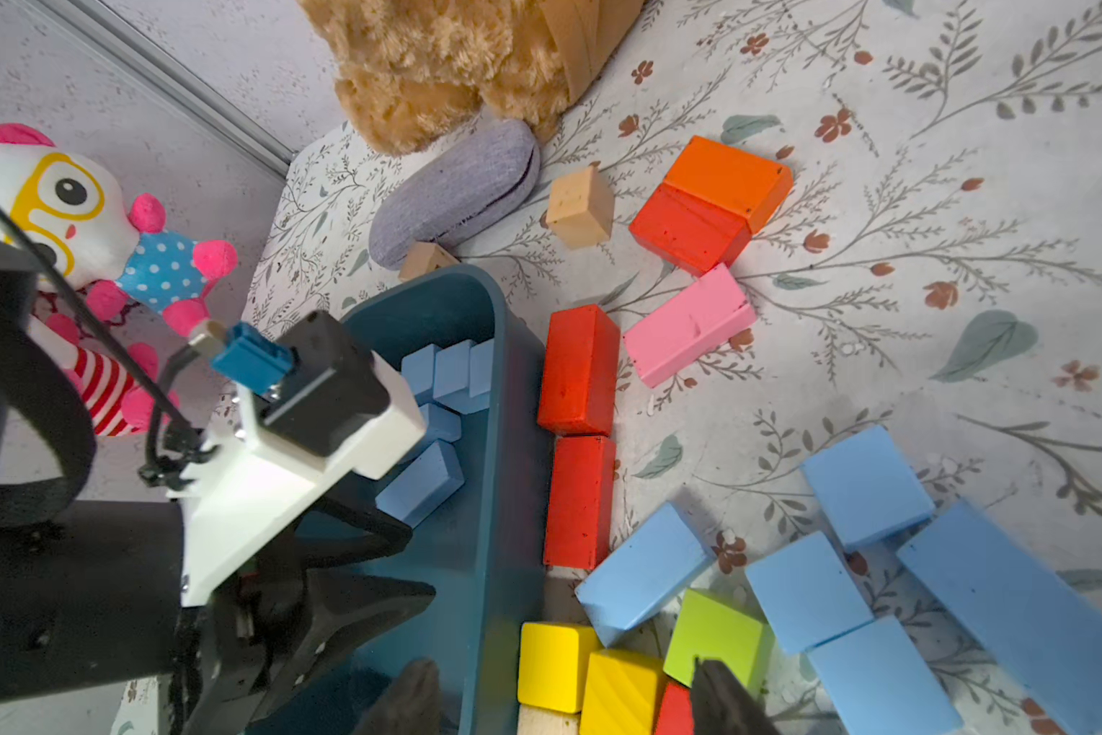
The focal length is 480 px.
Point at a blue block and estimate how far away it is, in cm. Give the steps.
Pixel: (1049, 637)
Edge pixels: (996, 659), (1065, 583)
Apparent size = √((1065 − 996)² + (659 − 583)²) = 103 px
Physical size ≈ 2.9 cm
Distance = focal length × physical size ÷ apparent size = 480 × 2.9 ÷ 103 = 13.5 cm
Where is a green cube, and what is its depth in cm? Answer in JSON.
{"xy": [717, 632], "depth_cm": 17.7}
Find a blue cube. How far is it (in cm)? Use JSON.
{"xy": [861, 479], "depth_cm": 16.7}
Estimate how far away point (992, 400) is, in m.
0.18
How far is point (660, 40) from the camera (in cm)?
32.4
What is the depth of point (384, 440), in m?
0.16
